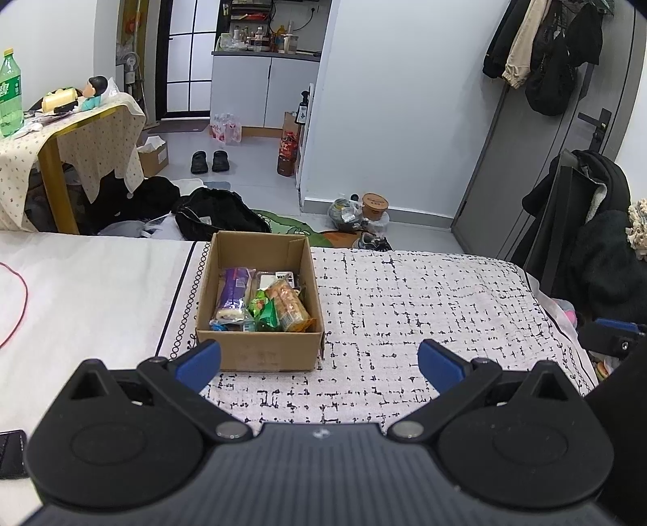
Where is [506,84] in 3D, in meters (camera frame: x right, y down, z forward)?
(0.965, -0.962, 1.118)

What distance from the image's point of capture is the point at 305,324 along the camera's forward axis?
389 millimetres

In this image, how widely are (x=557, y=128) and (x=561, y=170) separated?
25.68 inches

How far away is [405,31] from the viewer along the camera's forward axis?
996mm

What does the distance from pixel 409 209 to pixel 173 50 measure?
2.722 m

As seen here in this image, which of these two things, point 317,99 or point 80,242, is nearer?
point 80,242

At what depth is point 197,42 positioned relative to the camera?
2.117 meters

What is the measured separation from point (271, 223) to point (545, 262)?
3.953 feet

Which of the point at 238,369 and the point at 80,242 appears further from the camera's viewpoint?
the point at 80,242

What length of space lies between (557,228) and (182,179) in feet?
6.114

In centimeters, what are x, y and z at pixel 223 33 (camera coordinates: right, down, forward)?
(-86.2, -209.1, 195.0)

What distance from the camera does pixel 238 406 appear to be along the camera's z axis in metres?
0.360

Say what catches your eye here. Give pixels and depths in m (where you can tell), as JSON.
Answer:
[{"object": "coat-draped chair", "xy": [582, 227]}, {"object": "phone", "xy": [10, 453]}, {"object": "red cable", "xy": [24, 307]}, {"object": "cloth-covered table", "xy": [61, 134]}, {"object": "brown cardboard box", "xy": [259, 356], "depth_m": 0.366}, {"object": "patterned bedspread", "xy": [404, 308], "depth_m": 0.539}]

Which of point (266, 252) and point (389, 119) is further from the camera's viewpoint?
point (389, 119)

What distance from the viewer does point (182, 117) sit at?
8.616 feet

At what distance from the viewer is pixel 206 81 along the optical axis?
2.412 meters

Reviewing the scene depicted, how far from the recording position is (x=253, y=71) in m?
2.027

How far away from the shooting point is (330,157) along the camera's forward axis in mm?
1460
